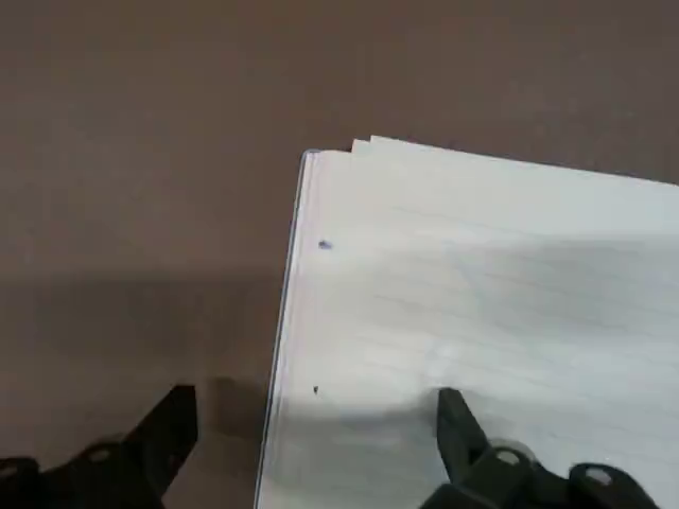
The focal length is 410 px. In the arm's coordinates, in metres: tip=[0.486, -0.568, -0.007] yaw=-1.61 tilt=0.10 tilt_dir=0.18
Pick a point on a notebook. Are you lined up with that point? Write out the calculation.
Notebook: at (512, 283)
Going straight down, the gripper lands at: (319, 393)
Gap right in the image ≈ 0.067 m
Gap up in the image ≈ 0.043 m
Image right, in the arm's axes = (cos(yaw), sin(yaw)) = (cos(-1.61), sin(-1.61)) = (-0.039, -0.999)
Image up, in the arm's axes = (-sin(yaw), cos(yaw)) = (0.999, -0.039)
Move = gap right · image right + gap up · image up = 0.067 · (-0.039, -0.999) + 0.043 · (0.999, -0.039) = (0.040, -0.069) m
Target = tip + move = (0.486, -0.568) + (0.040, -0.069) = (0.526, -0.637) m
Length of the move = √(0.040² + (-0.069)²) = 0.080 m
Lined up (within 0.02 m)? 0.080 ≥ 0.02, so no
